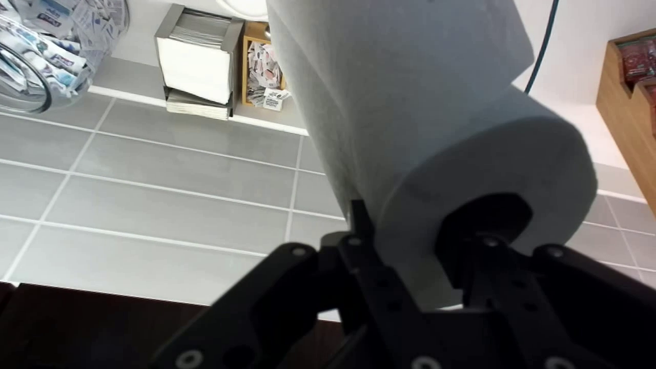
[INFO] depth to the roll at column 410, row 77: 134 millimeters
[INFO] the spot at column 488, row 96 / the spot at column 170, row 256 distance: 625 millimeters
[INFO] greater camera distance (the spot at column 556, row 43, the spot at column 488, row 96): The spot at column 556, row 43
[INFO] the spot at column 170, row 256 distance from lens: 639 millimeters
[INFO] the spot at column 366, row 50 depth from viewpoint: 146 millimeters
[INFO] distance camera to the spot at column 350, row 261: 116 millimeters
